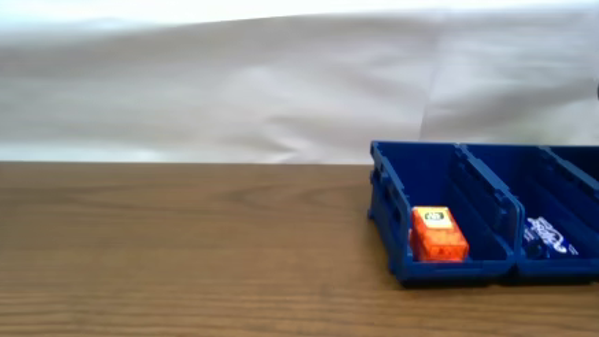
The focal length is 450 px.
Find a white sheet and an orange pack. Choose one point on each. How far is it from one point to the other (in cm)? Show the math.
White sheet: pixel (273, 73), depth ~ 55.5 cm
Orange pack: pixel (437, 243), depth ~ 38.9 cm
Difference across the image ~ 26.4 cm
Depth difference = 55.5 - 38.9 = 16.6 cm
Distance = sqrt(difference across the image**2 + depth difference**2) = sqrt(26.4**2 + 16.6**2) = 31.2 cm
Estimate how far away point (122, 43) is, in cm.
52.4
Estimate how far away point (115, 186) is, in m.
0.540
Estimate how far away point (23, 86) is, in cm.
54.3
